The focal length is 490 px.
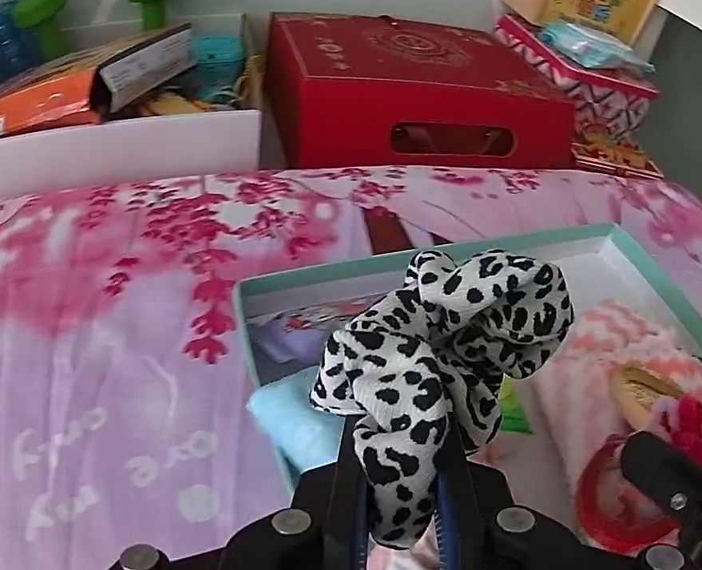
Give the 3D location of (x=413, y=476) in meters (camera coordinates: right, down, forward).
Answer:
(0.012, 0.038, 0.092)

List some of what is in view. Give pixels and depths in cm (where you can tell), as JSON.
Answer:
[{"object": "leopard scrunchie", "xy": [443, 344]}, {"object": "bed", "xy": [37, 377], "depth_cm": 23.4}]

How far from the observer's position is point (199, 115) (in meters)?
0.371

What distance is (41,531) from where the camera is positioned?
0.580ft

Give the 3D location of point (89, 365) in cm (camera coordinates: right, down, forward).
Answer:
(-14.8, 4.3, 24.6)

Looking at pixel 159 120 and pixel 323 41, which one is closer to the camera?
pixel 159 120

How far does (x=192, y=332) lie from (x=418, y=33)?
1.715 ft

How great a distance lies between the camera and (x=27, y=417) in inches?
8.52

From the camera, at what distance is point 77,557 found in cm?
17.3

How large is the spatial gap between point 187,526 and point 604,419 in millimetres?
205

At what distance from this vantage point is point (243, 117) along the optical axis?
383 mm

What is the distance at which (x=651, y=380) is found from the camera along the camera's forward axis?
0.647 ft

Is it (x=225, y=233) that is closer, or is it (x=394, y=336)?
(x=394, y=336)

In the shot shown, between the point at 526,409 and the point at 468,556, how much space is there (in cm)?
20.7

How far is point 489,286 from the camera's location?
115 mm

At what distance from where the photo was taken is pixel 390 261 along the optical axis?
299 millimetres

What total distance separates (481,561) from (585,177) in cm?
47.5

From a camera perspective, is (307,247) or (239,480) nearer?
(239,480)
